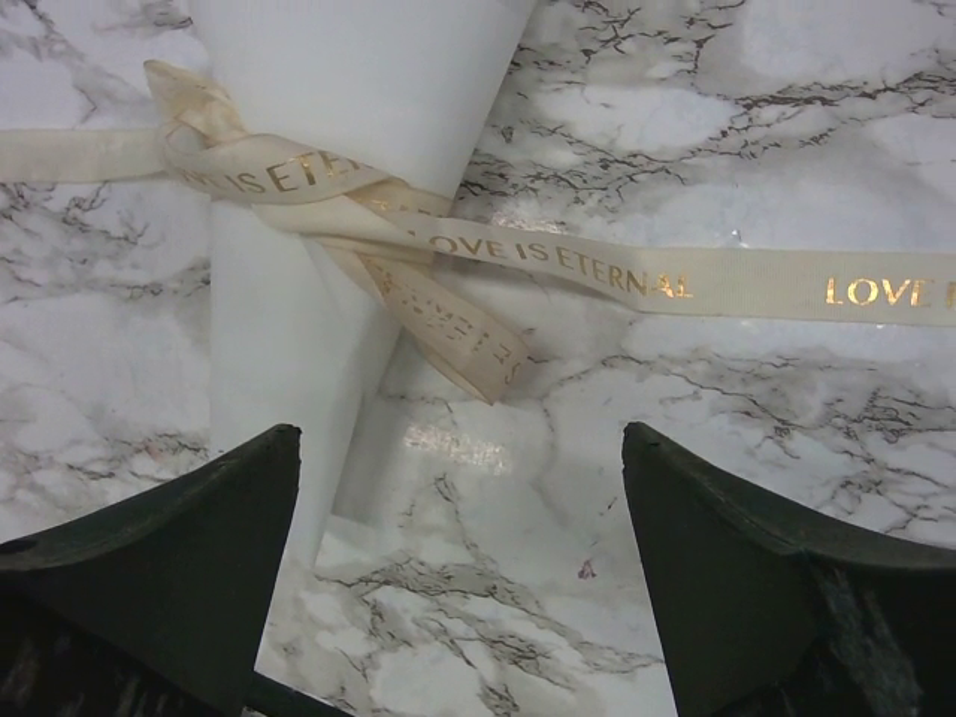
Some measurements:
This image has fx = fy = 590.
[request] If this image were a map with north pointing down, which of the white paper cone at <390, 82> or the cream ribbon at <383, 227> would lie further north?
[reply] The cream ribbon
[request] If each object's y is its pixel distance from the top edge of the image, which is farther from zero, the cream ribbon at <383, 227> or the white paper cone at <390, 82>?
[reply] The cream ribbon
